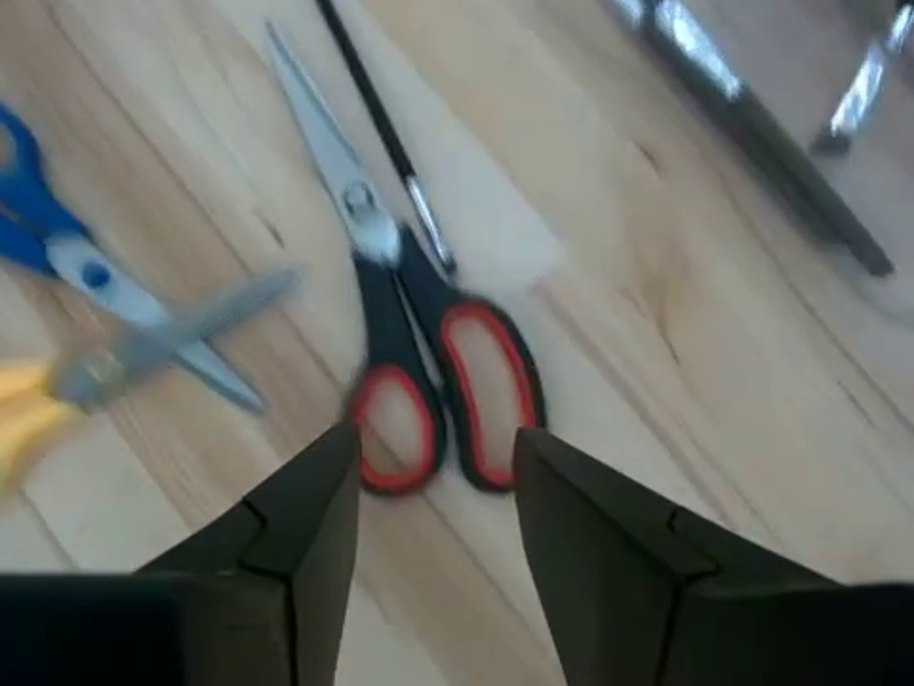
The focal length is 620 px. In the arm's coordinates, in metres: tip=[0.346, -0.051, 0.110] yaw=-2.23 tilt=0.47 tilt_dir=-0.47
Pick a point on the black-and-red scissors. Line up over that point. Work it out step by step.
Black-and-red scissors: at (400, 277)
Going straight down, the gripper lands at: (439, 431)
Error right in the picture ≈ -0.014 m
Error up in the picture ≈ 0.056 m
Picture right, in the arm's axes = (cos(yaw), sin(yaw)) = (cos(-2.23), sin(-2.23)) = (-0.612, -0.790)
Picture up, in the arm's axes = (-sin(yaw), cos(yaw)) = (0.790, -0.612)
Move = error right * picture right + error up * picture up = -0.014 * (-0.612, -0.790) + 0.056 * (0.790, -0.612) = (0.053, -0.023) m
New position = tip + move = (0.346, -0.051) + (0.053, -0.023) = (0.399, -0.074) m
Length of the move = sqrt(0.053^2 + (-0.023)^2) = 0.058 m
Lined up already (within 0.02 m)? 0.058 >= 0.02, so no
